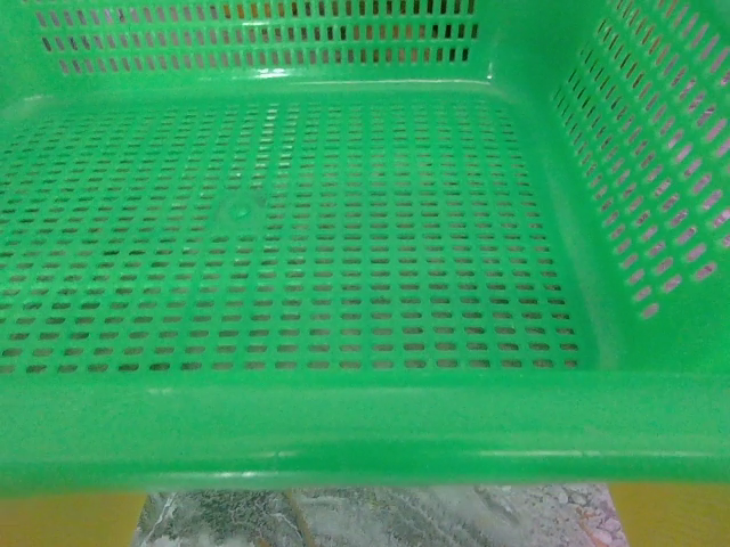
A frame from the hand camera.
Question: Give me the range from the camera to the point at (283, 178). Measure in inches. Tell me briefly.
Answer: Somewhere near 8.5 inches.

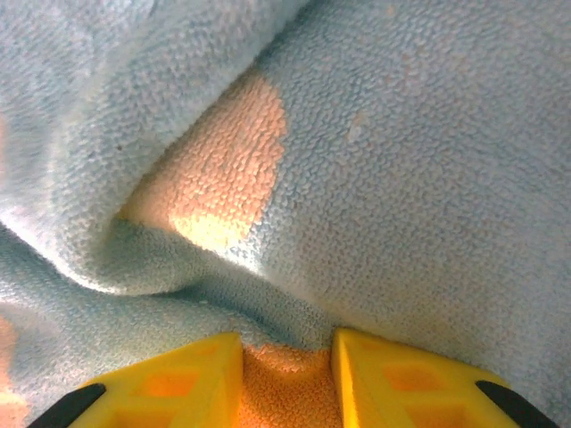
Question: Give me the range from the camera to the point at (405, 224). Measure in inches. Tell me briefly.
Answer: Somewhere near 3.0 inches.

